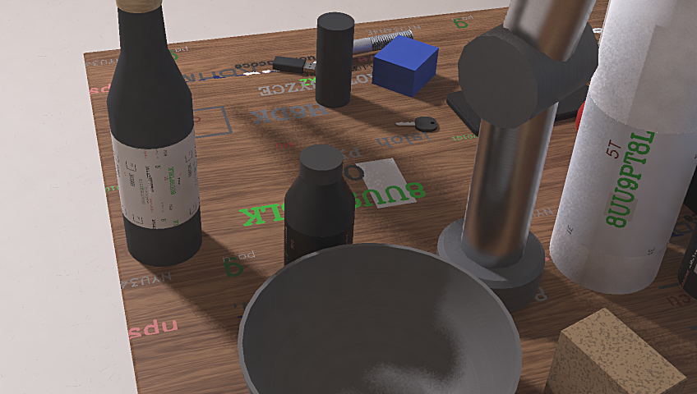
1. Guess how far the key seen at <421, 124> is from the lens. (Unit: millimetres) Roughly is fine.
The camera is 885 mm from the key seen at <421, 124>.
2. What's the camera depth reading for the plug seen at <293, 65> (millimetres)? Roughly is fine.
946 mm, roughly.
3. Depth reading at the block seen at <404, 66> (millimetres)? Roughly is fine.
912 mm or so.
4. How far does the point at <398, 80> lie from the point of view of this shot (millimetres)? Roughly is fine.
The depth is 923 mm.
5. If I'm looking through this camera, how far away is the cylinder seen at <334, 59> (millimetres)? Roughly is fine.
Looks like 870 mm.
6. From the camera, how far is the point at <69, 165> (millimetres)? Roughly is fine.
2108 mm from the camera.
